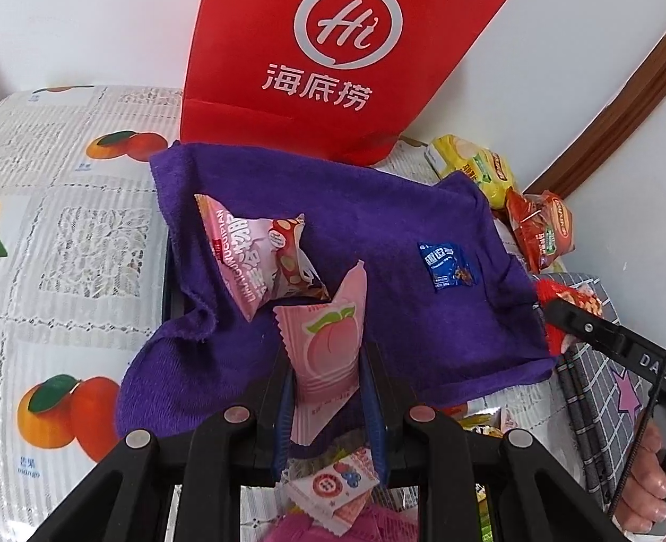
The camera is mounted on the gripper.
The red paper bag near x=333, y=33 lies at roughly 0.20 meters from the camera.
Straight-line distance, the pink peach snack packet near x=328, y=352 to the purple cloth near x=359, y=219: 0.21 meters.
The additional distance from the camera to the purple cloth near x=359, y=219, beyond the pink panda packet near x=259, y=256, is 0.12 meters.
The red paper bag near x=333, y=33 and the pink panda packet near x=259, y=256 are 0.18 meters apart.
The image puts the small blue cookie packet near x=446, y=264 at a depth of 0.29 meters.
The range from the camera to the pink peach snack packet near x=328, y=352 is 0.11 meters.
Along the camera's viewing axis, the spot at x=454, y=346 is 0.26 meters out.
Given the spot at x=467, y=24 and the spot at x=510, y=33, the farther one from the lens is the spot at x=510, y=33.
